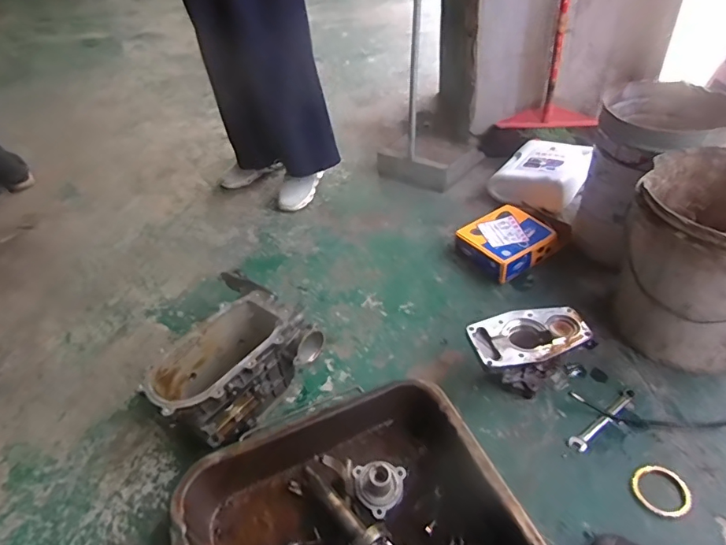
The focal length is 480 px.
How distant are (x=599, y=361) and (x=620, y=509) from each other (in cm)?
27.8

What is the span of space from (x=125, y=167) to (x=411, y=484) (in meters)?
1.451

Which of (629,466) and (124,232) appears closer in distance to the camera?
(629,466)

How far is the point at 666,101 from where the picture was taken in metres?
1.070

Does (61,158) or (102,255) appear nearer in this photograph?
(102,255)

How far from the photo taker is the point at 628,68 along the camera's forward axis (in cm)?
137.3

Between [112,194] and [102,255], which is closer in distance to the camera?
[102,255]

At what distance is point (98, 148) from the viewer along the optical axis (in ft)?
5.749

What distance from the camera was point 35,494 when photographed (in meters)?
0.812

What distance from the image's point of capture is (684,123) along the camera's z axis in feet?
3.514

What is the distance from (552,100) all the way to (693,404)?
0.957m

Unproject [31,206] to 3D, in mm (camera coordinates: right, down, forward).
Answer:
(-1071, -212, 1536)

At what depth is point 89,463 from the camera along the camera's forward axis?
844 mm

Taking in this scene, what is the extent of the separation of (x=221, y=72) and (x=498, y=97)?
808 mm

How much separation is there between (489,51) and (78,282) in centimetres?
131.3

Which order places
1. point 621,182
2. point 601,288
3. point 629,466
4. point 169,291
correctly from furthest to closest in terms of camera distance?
point 169,291 > point 601,288 > point 621,182 > point 629,466

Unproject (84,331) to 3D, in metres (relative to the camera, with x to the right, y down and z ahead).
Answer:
(-0.647, 0.136, 1.107)

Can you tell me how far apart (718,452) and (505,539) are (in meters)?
0.384

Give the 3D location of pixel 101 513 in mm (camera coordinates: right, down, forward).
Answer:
(-426, 393, 777)

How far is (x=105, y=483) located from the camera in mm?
814

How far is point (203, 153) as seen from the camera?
1.738m

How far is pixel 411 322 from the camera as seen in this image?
103.2cm

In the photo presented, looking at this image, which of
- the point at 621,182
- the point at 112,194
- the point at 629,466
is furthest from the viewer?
the point at 112,194
